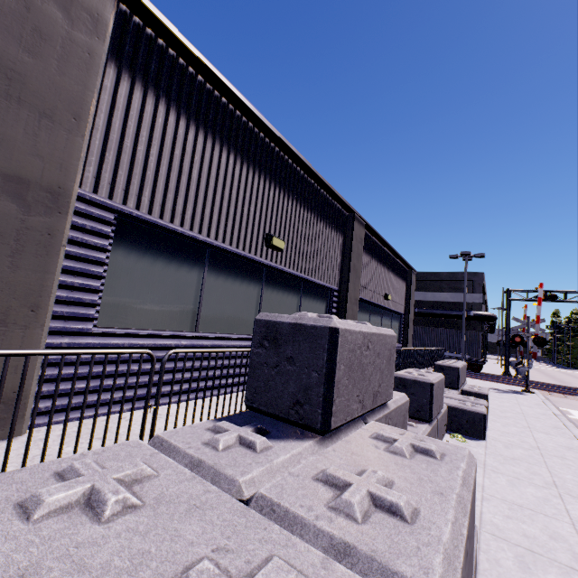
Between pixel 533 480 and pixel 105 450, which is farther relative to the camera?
pixel 533 480

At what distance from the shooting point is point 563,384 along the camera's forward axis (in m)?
30.6

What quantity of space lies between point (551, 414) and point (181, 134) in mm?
18137

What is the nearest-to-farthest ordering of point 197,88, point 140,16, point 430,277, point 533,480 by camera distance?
point 140,16
point 197,88
point 533,480
point 430,277

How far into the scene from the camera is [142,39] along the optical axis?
12.4 ft

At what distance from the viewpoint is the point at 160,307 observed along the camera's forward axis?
4.19 metres

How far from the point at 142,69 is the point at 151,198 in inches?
64.6

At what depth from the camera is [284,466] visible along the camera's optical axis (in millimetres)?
1941

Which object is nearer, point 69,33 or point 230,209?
point 69,33

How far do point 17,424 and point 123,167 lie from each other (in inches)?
117

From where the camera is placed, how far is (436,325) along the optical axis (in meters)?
34.0

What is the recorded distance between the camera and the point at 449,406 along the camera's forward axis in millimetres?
9156

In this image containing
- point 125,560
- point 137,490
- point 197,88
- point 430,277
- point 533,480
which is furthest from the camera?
point 430,277

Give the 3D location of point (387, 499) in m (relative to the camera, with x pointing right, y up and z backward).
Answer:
(0.53, -1.12, -1.54)

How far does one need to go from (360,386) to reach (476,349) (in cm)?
3031

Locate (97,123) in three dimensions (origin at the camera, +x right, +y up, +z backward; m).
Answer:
(-2.23, 1.93, -3.37)

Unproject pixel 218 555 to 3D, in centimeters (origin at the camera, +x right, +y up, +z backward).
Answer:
(-27, -103, -111)

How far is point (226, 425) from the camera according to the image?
231cm

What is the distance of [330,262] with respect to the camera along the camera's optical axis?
8195 millimetres

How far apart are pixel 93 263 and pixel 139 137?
1751 mm

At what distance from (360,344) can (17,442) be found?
3.34 metres

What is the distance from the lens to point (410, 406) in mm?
6949

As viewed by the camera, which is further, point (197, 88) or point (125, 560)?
point (197, 88)
